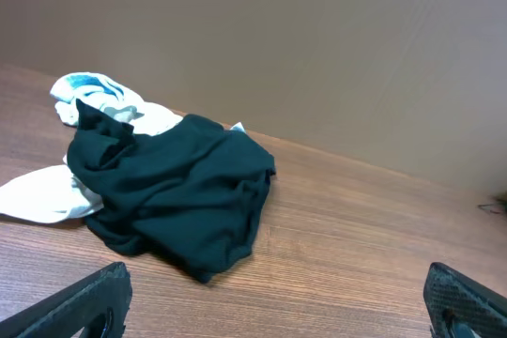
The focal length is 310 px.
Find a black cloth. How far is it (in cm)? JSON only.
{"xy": [180, 179], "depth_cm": 32.0}
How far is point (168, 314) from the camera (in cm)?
25.1
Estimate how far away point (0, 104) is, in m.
0.415
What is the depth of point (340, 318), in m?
0.306
